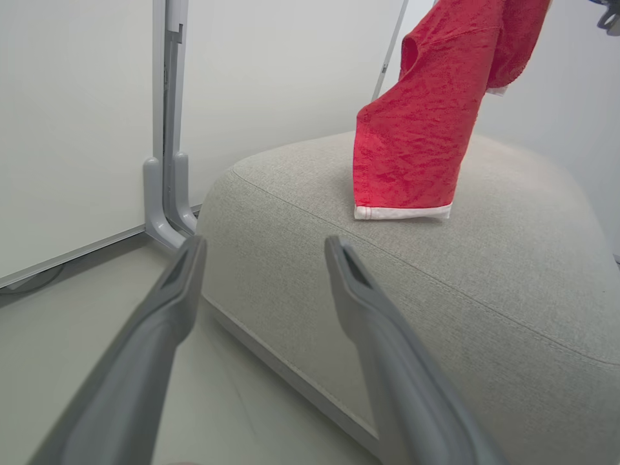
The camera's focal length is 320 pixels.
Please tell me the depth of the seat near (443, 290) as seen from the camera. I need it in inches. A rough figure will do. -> 13 in
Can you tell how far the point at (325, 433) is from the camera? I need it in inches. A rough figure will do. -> 20 in
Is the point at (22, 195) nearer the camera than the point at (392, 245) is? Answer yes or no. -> No
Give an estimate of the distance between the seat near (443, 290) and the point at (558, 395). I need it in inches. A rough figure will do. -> 5 in
